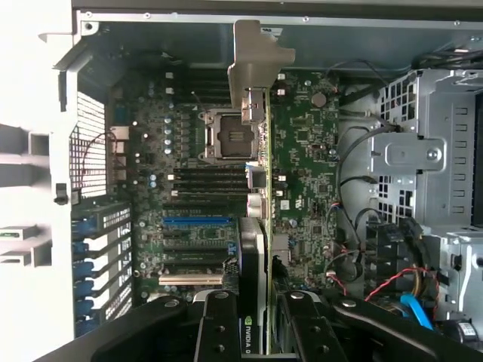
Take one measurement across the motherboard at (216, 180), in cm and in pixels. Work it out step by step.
Physical size ≈ 29.2 cm
Endpoints: (123, 188), (334, 172)
Size in the image = √((334 − 123)² + (188 − 172)²) = 212 px
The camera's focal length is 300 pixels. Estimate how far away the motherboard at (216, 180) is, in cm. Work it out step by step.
Distance = focal length × physical size ÷ size in the image = 300 × 29.2 ÷ 212 = 41.3 cm
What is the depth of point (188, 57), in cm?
37.0
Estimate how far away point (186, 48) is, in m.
0.341
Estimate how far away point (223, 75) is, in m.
0.402
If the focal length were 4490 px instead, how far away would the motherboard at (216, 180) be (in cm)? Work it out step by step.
Distance = focal length × physical size ÷ size in the image = 4490 × 29.2 ÷ 212 = 618.4 cm
